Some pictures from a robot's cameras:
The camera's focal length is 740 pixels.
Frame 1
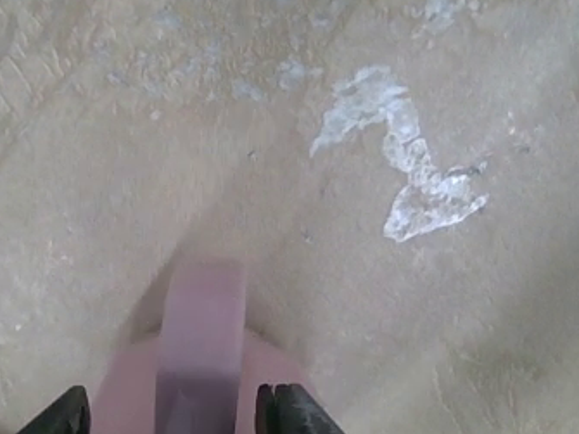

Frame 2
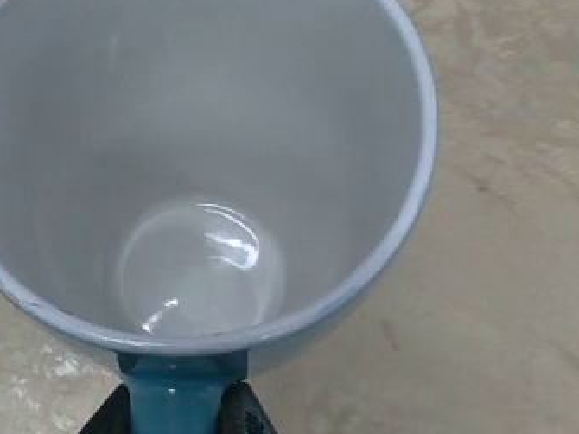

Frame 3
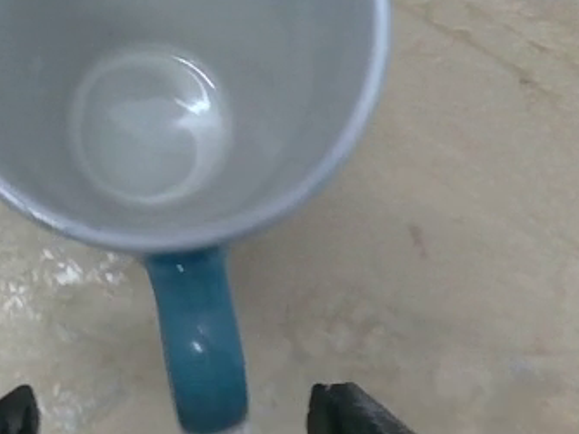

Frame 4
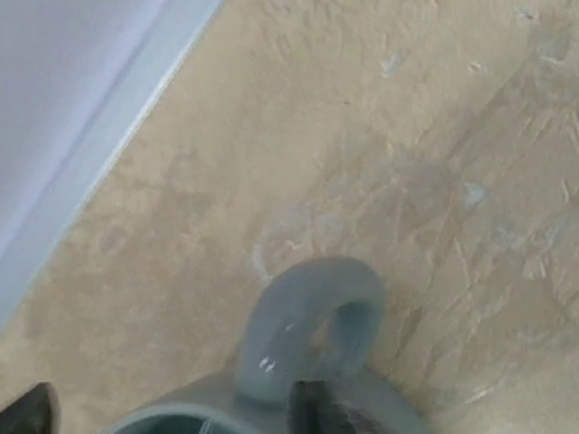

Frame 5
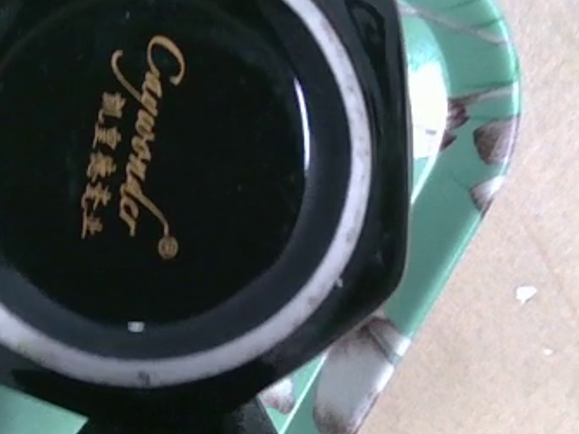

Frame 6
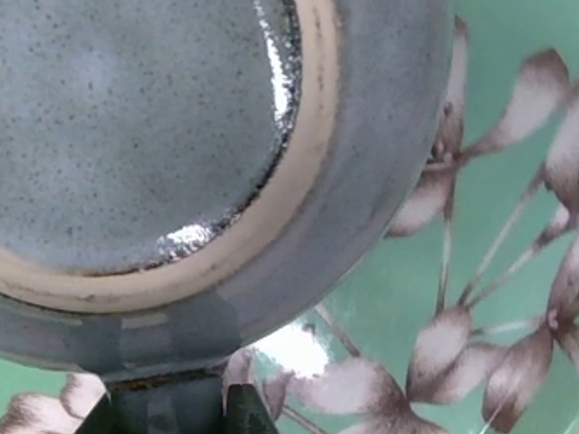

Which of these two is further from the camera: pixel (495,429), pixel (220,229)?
pixel (495,429)
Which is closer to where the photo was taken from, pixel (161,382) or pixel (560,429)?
pixel (161,382)
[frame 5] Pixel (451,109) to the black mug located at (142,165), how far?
140 mm
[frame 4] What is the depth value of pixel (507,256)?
244 mm
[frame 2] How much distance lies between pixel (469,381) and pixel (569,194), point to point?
80 mm
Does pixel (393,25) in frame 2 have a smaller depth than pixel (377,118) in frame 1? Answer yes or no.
yes
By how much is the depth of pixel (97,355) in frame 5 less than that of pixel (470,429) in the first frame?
184 mm
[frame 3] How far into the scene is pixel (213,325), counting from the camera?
142 mm
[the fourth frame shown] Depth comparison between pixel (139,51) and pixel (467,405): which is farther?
pixel (139,51)
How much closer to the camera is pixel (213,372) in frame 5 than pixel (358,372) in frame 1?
174 mm
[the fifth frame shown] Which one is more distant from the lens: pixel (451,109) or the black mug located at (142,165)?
pixel (451,109)
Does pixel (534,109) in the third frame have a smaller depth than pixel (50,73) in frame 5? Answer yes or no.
no
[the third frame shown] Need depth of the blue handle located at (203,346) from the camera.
142 mm
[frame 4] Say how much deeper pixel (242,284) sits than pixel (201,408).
93 mm
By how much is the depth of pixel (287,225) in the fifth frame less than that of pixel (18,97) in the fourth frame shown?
222 mm
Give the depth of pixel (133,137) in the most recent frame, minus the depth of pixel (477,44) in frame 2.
-200 mm
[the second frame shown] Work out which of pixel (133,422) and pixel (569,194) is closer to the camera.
pixel (133,422)
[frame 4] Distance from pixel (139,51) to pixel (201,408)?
181 mm
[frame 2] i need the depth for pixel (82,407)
235 mm
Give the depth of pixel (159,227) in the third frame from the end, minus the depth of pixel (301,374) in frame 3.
71 mm
